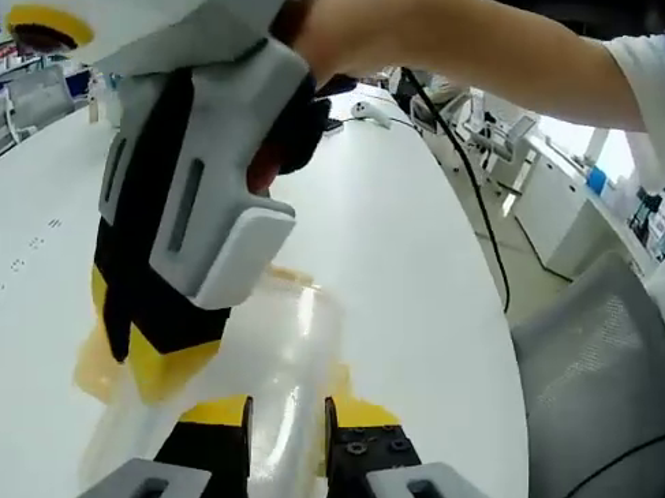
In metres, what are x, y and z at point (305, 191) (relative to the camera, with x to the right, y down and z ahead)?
(-0.039, -0.083, 0.413)

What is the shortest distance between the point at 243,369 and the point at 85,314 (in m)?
0.161

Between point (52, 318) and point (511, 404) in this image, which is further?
point (511, 404)

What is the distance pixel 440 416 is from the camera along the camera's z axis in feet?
0.664

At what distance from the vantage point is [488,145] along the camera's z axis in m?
2.405

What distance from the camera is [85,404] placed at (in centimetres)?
13.3

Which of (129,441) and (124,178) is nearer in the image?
(124,178)

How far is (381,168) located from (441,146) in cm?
303.8

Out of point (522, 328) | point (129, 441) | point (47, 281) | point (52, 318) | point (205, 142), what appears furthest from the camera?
point (522, 328)

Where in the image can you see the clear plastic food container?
(269, 377)

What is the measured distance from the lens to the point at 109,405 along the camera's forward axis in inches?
5.55

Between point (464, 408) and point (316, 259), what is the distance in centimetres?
21.5

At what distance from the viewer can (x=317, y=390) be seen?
7.96 inches

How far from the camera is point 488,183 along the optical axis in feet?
9.746

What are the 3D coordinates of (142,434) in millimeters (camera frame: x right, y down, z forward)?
(-127, 130, 137)

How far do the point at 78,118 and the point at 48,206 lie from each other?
58.9 centimetres

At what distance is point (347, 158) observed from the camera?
0.538m

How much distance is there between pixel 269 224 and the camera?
0.066m
